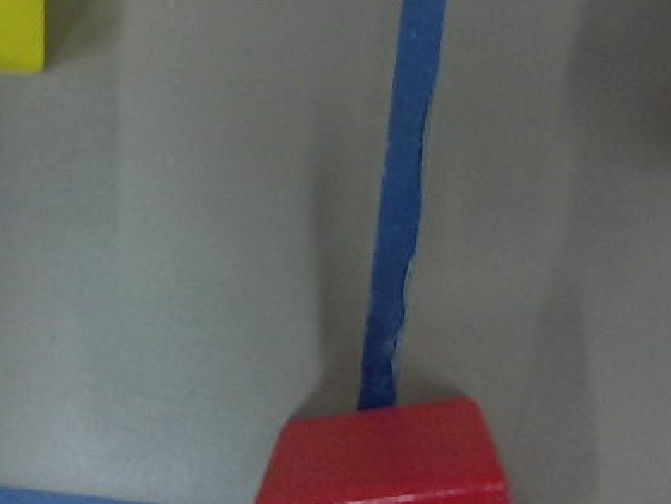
- the spot at pixel (532, 248) z-depth (metres): 0.19
- camera-to-spot at pixel (315, 78) distance (metres): 0.18
- distance from camera to the spot at pixel (589, 9) (metres): 0.18
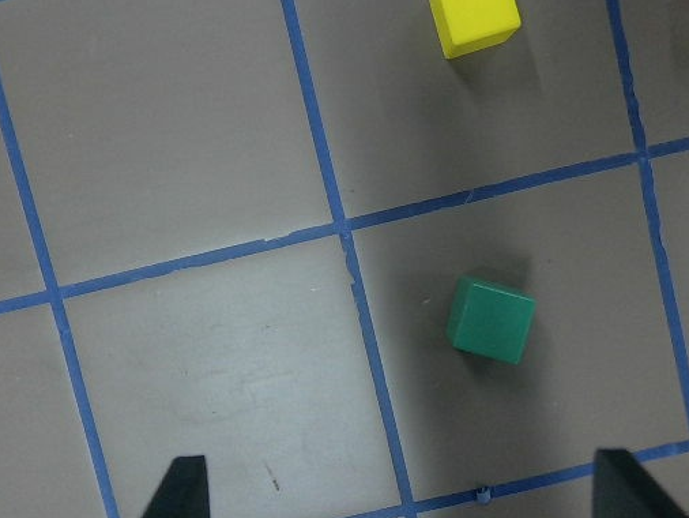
- the spot at pixel (643, 371) z-depth (metres): 0.51
- camera-to-spot at pixel (23, 211) distance (metres): 0.51
- distance from camera to the spot at pixel (482, 188) (metres): 0.50
